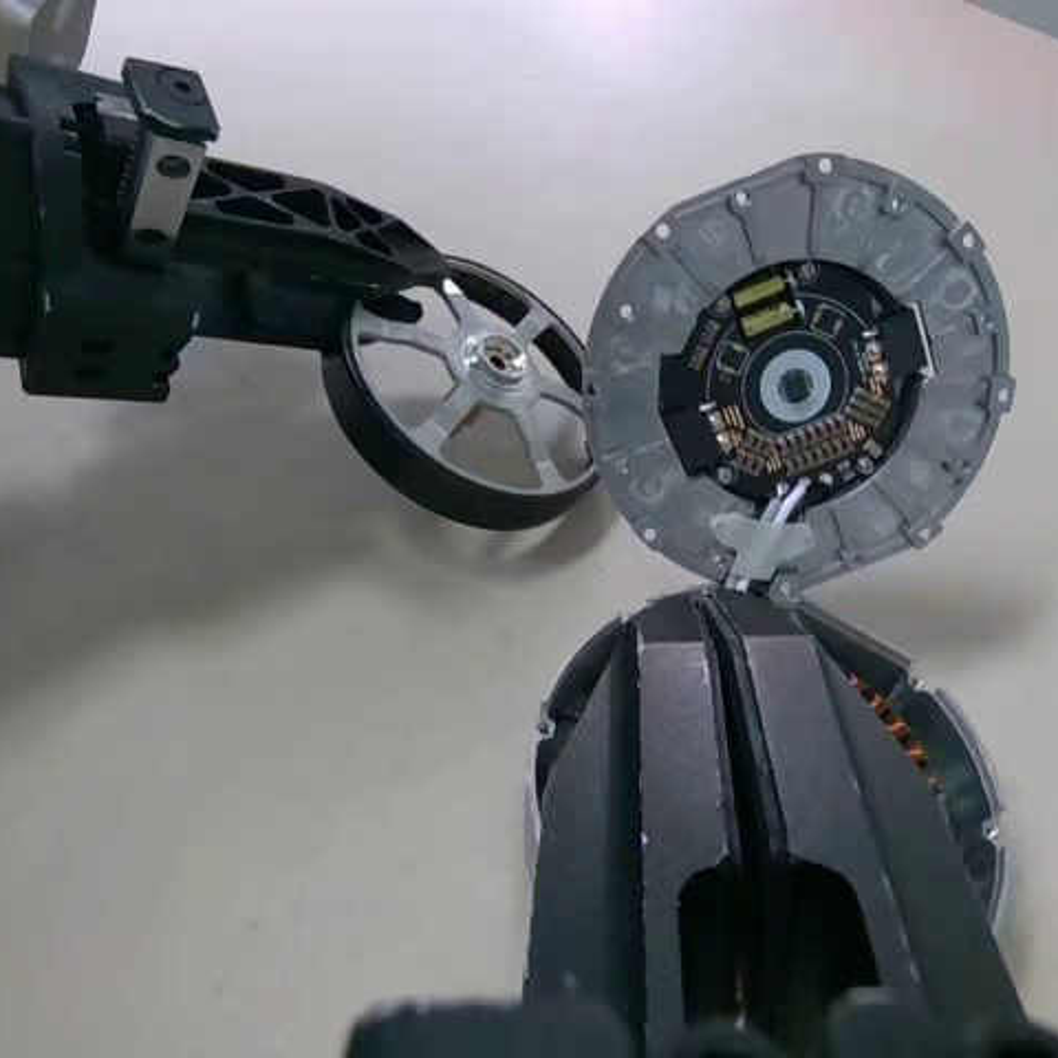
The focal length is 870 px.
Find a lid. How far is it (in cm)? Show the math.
Pixel: (799, 386)
Opposite edges: (594, 458), (999, 296)
Apparent size = sqrt((999 - 594)**2 + (458 - 296)**2) = 436 px
True size ~ 9.0 cm
Distance from the camera = focal length * true size / apparent size = 870 * 9.0 / 436 = 18.0 cm
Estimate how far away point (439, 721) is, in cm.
19.4
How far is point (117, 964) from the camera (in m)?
0.154
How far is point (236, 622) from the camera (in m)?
0.206
